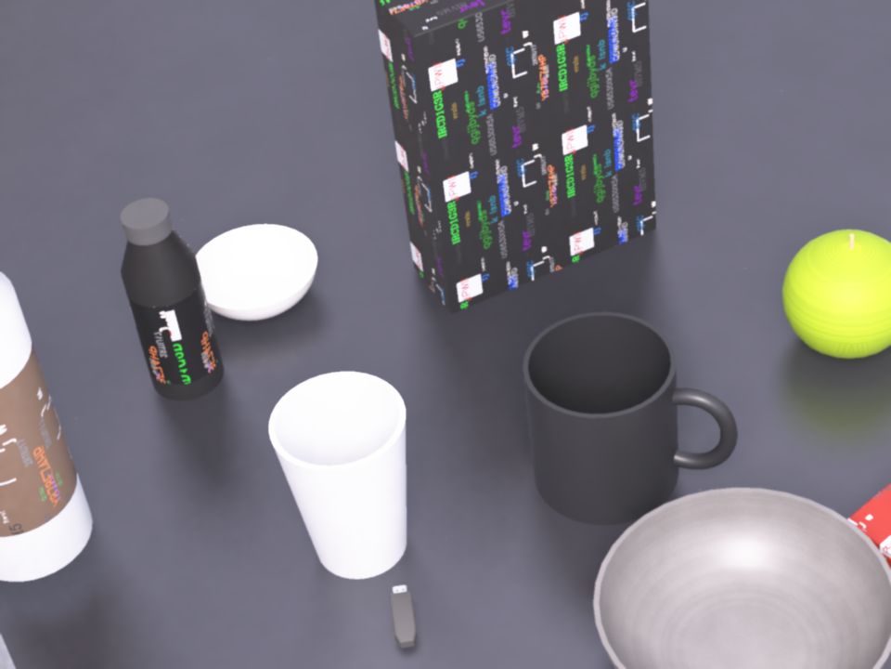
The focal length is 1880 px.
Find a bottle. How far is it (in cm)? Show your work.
Location: (169, 304)
Edge pixels: (131, 309), (203, 288)
Size in the image = √((203 − 131)² + (309 − 288)²) = 75 px
True size ≈ 4.7 cm
Distance from the camera = focal length × true size ÷ size in the image = 1880 × 4.7 ÷ 75 = 117.8 cm
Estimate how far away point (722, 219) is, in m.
1.31
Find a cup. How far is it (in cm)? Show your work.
Location: (354, 494)
Edge pixels: (336, 373), (339, 575)
Size in the image = √((339 − 336)² + (575 − 373)²) = 202 px
True size ≈ 12.1 cm
Distance from the camera = focal length × true size ÷ size in the image = 1880 × 12.1 ÷ 202 = 112.6 cm
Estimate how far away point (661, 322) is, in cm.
123.8
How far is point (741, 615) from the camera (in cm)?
105.0
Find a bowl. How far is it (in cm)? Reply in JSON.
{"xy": [256, 270], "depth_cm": 131.3}
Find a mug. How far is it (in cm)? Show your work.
Location: (612, 447)
Edge pixels: (532, 466), (676, 366)
Size in the image = √((676 − 532)² + (466 − 366)²) = 175 px
True size ≈ 10.8 cm
Distance from the camera = focal length × true size ÷ size in the image = 1880 × 10.8 ÷ 175 = 116.0 cm
